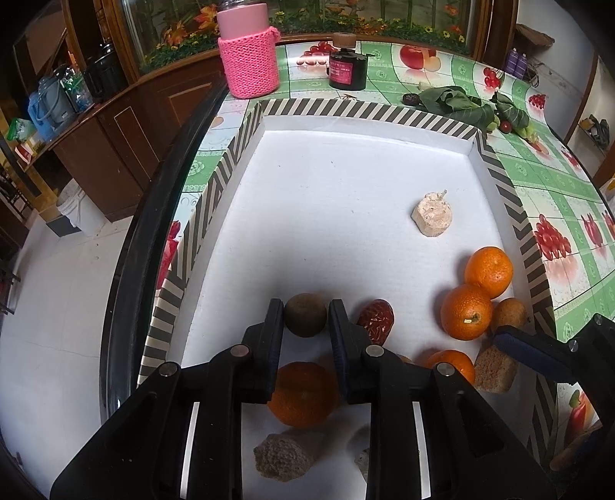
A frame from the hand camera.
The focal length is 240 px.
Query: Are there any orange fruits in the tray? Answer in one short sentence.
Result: Yes, there are orange fruits in the tray.
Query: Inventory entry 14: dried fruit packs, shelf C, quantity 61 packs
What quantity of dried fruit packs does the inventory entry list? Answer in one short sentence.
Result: The entry lists 61 packs of dried fruit.
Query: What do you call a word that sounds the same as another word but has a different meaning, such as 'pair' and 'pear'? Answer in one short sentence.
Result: It is called a homophone.
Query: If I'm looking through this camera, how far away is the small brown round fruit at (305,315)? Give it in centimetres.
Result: It's 11.0 cm away.
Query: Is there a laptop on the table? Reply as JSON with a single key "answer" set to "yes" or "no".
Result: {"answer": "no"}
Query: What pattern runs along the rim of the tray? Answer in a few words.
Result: Dark and light diagonal stripes
